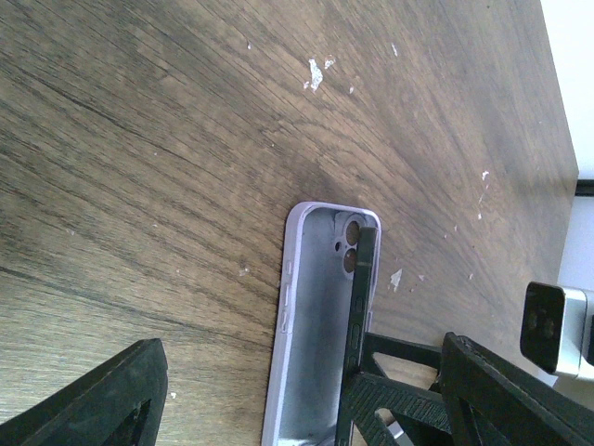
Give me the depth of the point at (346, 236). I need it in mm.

The distance from the camera to the point at (346, 236) is 229 mm.

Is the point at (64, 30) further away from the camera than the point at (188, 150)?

no

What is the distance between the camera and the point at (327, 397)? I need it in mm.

The depth of the point at (327, 397) is 231 mm.

